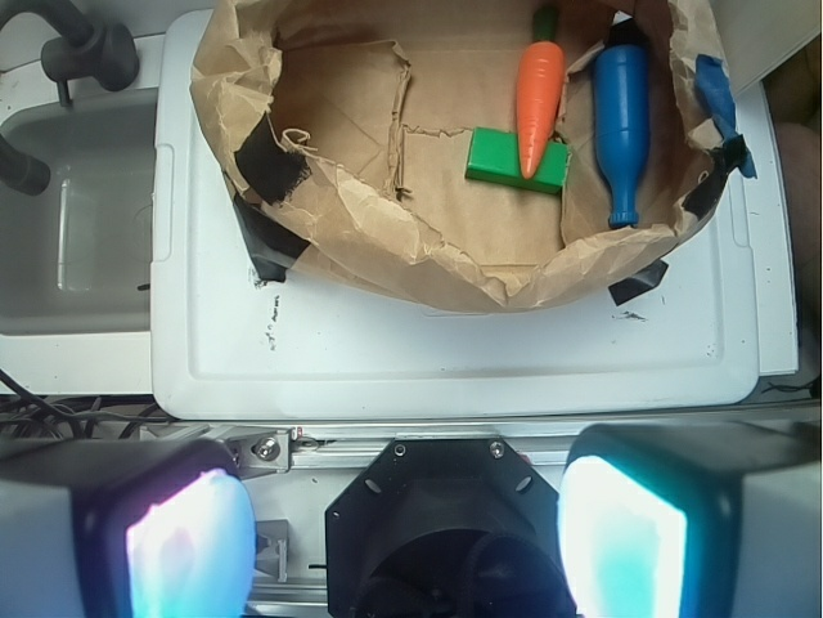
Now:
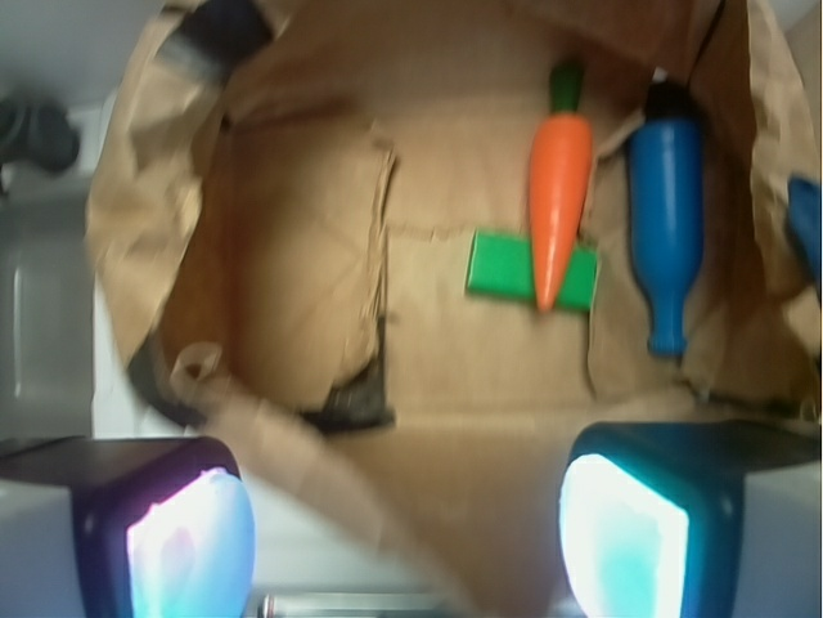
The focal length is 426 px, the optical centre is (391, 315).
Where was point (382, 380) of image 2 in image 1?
hidden
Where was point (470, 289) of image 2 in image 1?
[469, 173]
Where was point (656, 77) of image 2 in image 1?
[616, 20]
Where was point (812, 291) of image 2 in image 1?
[710, 121]
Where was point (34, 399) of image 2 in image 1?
[76, 295]
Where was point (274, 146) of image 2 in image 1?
[313, 63]
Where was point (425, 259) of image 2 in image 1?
[433, 153]
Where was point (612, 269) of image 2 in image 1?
[581, 164]
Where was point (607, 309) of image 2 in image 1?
[576, 193]
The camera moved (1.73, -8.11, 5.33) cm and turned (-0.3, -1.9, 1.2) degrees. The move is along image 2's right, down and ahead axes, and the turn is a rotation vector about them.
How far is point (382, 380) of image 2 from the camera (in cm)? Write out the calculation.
Same point in image 1: hidden, so can't triangulate
Depth ≈ 22.5 cm
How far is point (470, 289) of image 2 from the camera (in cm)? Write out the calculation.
Same point in image 1: (469, 173)
Lens distortion: small
With the camera's turn undone = (469, 173) rotated by (0.3, 1.9, -1.2) degrees = (481, 168)
Shift in y = 168 − 289 = -121 px
Pixels from centre = 168 − 315 = -147 px
Depth = (focal length × move down − pixels from centre × move ahead) ÷ shift = (426 × (-8.11) − (-147) × 5.33) ÷ (-121) = (-3454.86 − (-783.51)) ÷ (-121) = -2671.35 ÷ (-121) = 22.1 cm
